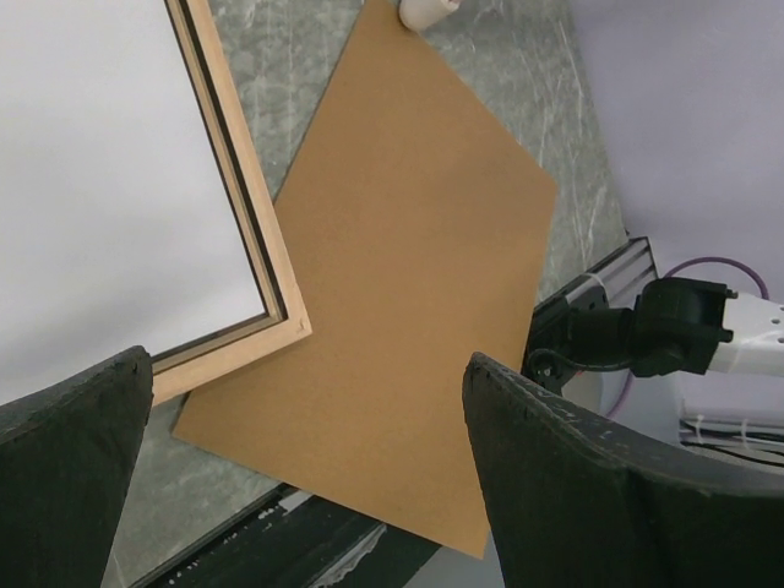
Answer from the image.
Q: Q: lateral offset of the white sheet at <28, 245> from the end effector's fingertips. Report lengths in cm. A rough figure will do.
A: 15 cm to the left
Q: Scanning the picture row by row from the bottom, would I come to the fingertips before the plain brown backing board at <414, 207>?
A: yes
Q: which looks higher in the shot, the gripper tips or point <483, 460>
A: the gripper tips
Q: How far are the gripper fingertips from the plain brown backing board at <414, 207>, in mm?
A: about 331 mm
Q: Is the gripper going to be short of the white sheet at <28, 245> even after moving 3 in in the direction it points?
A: yes
